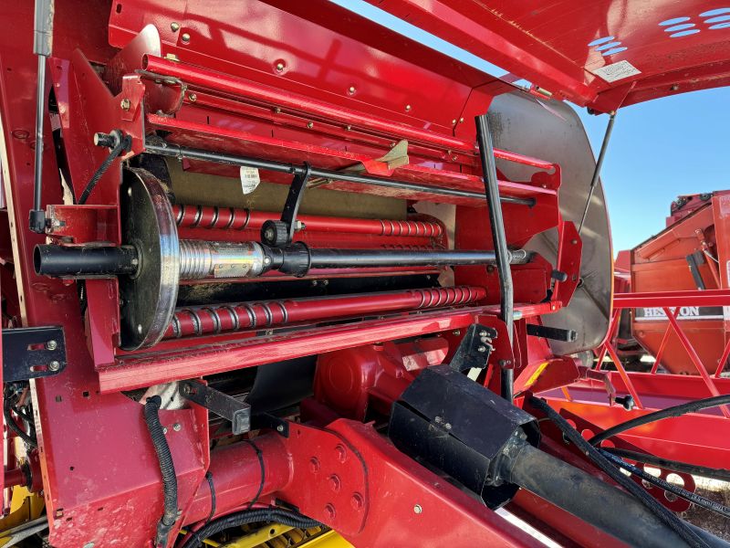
Prompt: Can I get the width of the black rubber hose located at (103,168)? Use m.
Response: 0.02 metres

Prompt: Depth comparison between the steel tube located at (318,110) and the black rubber hose located at (103,168): which is farther?
Response: the steel tube

Prompt: i need the depth for the circular metal disc
Use m.
Response: 1.36 metres

Prompt: Give an estimate of the distance between the steel tube located at (318,110) and the black steel shaft located at (315,173). Use m.
Response: 0.19 metres

Prompt: How long would the metal bracket located at (287,214) be if I held it up to a ruler? Use m.
Response: 0.23 metres

Prompt: From the camera, how far is the metal bracket located at (287,214)? Use m.
Response: 1.69 metres

